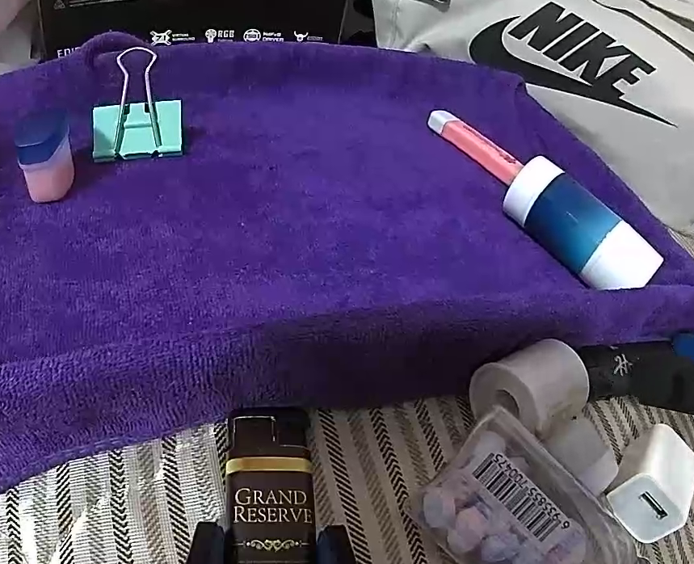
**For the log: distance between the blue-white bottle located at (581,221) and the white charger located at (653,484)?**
116 millimetres.

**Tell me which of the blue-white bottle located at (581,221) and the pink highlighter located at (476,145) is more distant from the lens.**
The pink highlighter.

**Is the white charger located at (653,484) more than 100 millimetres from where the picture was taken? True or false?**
True.

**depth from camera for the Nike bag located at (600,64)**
280 millimetres.

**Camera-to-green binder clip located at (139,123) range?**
206 millimetres.

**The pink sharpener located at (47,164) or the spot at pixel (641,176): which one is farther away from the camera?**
The spot at pixel (641,176).

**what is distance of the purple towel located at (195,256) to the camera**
172 millimetres.

